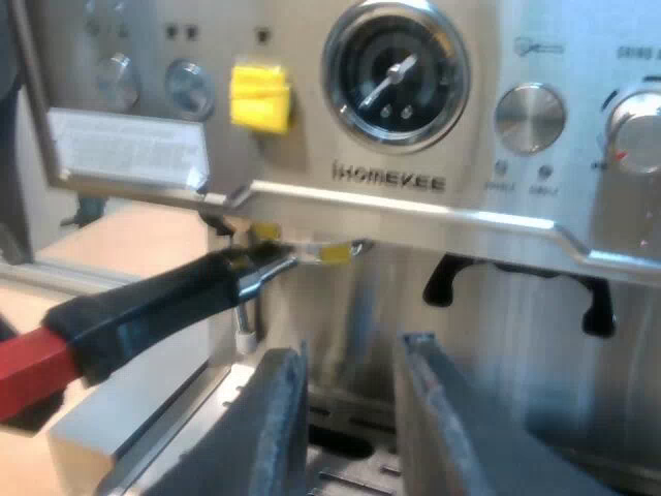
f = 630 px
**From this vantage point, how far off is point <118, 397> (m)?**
0.417

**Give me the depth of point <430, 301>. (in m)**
0.277

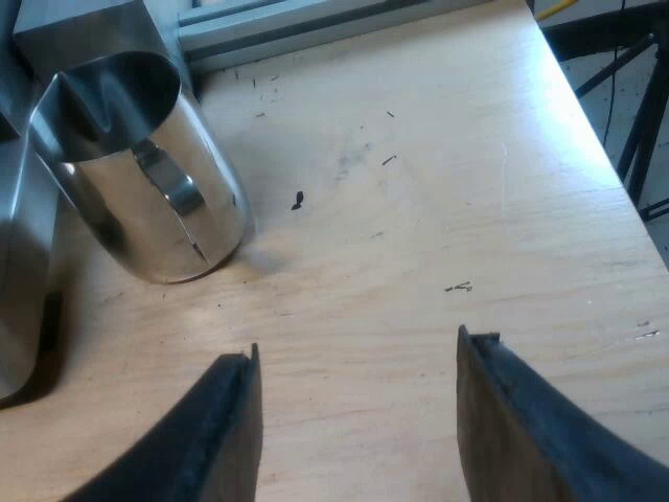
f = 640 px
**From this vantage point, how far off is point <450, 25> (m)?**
0.415

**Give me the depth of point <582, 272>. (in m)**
0.292

